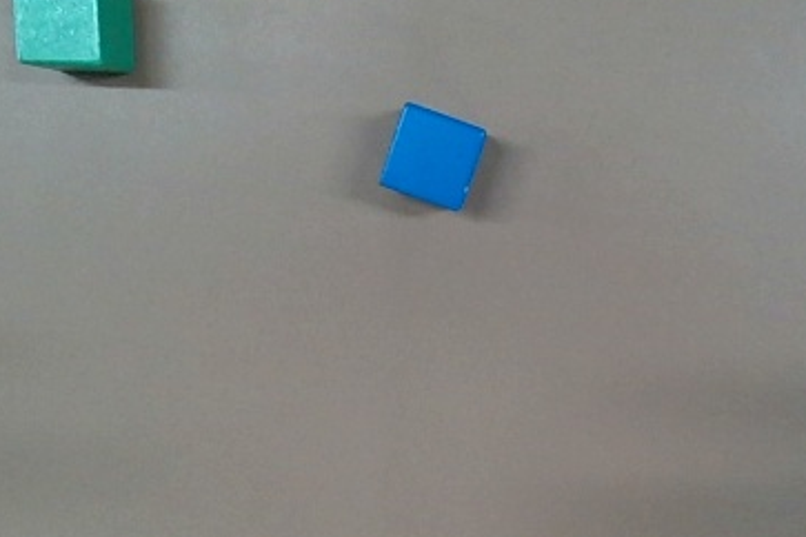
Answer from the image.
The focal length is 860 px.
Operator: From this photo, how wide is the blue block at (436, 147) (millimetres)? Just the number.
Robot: 50
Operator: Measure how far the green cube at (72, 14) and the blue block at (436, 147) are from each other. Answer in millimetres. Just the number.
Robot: 216
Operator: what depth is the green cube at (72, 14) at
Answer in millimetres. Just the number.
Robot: 476
